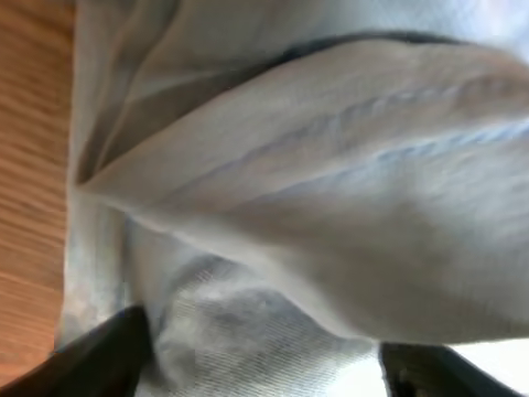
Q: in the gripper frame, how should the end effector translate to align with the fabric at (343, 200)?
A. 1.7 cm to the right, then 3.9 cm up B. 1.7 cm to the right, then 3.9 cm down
A

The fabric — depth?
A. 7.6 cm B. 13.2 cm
A

